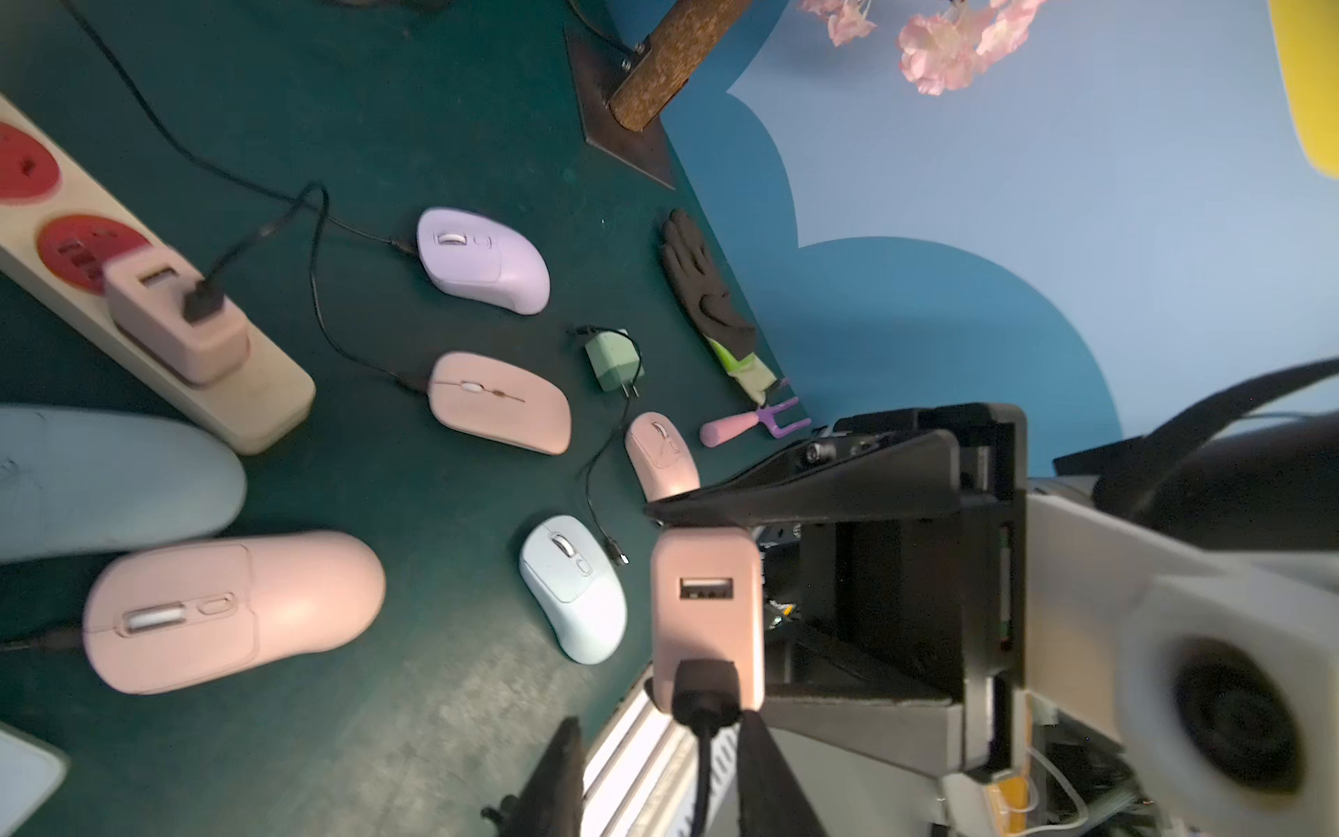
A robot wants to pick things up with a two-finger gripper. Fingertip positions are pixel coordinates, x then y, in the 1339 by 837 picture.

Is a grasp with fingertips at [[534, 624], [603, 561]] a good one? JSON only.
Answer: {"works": true}

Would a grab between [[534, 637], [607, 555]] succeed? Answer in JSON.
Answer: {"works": true}

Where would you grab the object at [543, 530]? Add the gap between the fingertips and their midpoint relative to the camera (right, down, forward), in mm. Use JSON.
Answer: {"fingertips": [[504, 588], [584, 513]], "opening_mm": 84, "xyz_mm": [-84, 66, 349]}

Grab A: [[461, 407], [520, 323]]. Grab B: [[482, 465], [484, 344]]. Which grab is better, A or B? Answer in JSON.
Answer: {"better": "B", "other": "finger_hits_object"}

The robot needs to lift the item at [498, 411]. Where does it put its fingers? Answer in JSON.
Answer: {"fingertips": [[480, 461], [531, 365]]}

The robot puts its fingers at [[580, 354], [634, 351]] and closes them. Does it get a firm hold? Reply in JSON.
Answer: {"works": true}

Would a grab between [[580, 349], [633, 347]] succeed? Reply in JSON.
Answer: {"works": true}

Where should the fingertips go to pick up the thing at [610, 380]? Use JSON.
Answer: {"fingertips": [[589, 324], [631, 397]]}

